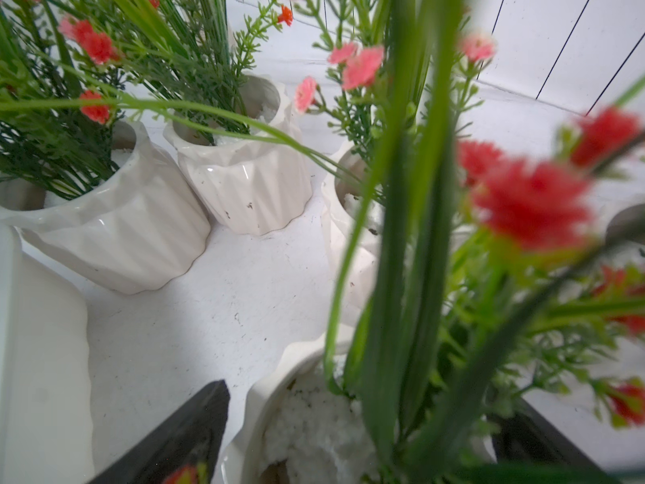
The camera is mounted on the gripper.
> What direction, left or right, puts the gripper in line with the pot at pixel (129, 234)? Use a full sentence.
Relative to my fingers, the pot at pixel (129, 234) is on my left.
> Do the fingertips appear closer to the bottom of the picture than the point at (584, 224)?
Yes.
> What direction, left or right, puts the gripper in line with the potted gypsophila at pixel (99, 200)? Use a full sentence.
Relative to my fingers, the potted gypsophila at pixel (99, 200) is on my left.
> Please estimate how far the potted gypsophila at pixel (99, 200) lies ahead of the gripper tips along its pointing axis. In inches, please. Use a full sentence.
For the fingertips to be even with the potted gypsophila at pixel (99, 200), the arm must advance 3.0 in.
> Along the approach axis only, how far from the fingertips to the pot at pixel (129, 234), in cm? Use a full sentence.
In the pointing direction, the distance still to close between the jaws and the pot at pixel (129, 234) is 8.5 cm.
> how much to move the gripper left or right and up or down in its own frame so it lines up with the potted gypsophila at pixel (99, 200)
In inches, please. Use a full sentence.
The alignment correction needed for the potted gypsophila at pixel (99, 200) in gripper coordinates is 5.5 in left and 1.6 in up.
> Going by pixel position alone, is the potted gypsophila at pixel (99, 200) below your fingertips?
No.
